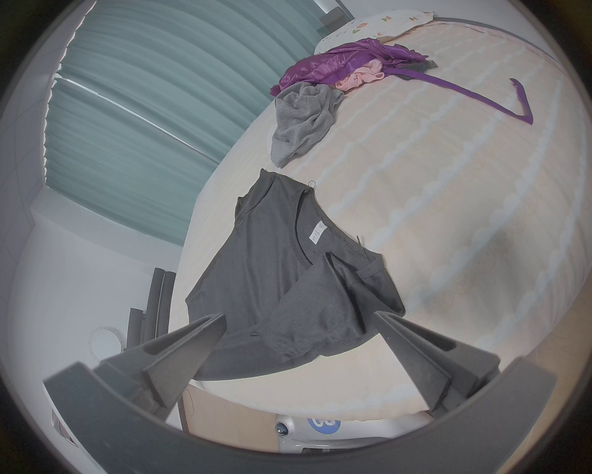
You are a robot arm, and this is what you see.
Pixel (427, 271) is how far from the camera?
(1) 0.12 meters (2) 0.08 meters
1
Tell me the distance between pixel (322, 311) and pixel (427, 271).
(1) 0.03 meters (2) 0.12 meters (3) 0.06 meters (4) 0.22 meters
2
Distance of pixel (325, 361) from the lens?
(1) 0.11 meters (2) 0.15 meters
2
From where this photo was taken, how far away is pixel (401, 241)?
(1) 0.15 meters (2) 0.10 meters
1
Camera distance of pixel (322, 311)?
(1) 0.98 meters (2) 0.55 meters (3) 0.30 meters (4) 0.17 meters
4
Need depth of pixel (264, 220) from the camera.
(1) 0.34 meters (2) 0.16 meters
1
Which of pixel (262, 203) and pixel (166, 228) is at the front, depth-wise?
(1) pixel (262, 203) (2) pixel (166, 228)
1
